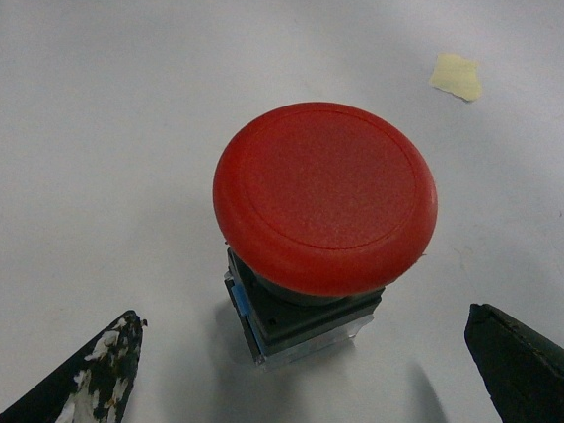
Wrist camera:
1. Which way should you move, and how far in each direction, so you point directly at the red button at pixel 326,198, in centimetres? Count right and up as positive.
(0.0, 4.1)
